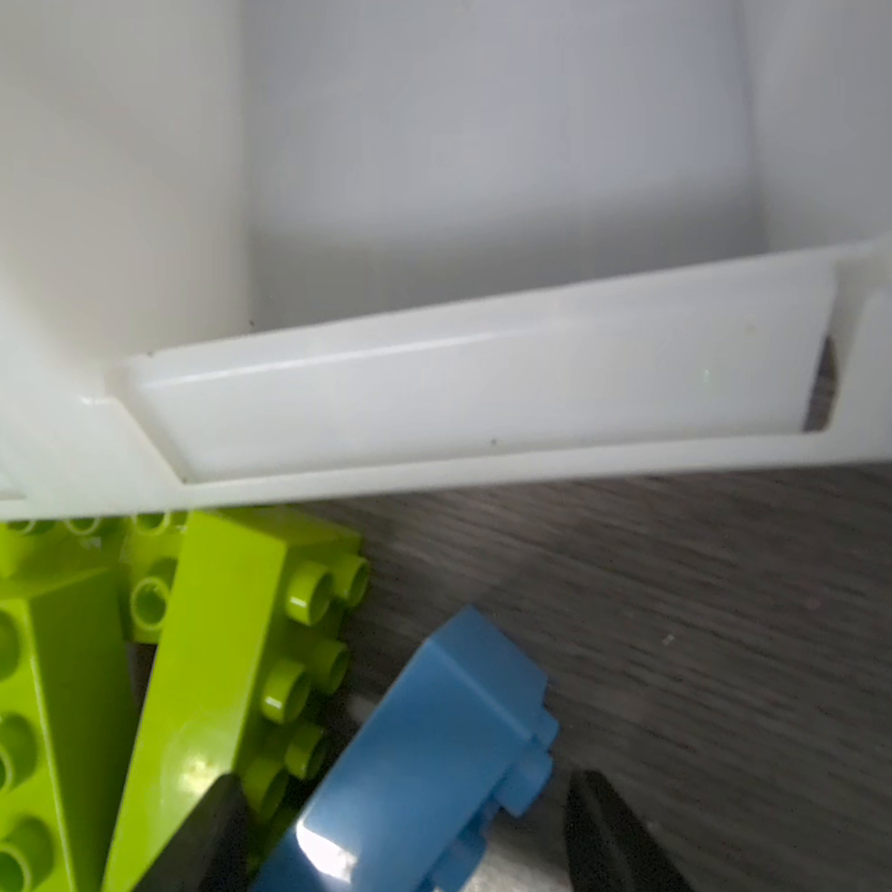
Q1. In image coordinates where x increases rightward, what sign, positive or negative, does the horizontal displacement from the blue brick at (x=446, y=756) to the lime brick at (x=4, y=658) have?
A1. negative

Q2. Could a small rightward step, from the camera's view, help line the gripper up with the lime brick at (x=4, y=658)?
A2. no

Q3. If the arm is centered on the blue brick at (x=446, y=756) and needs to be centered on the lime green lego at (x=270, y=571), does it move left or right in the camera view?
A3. left

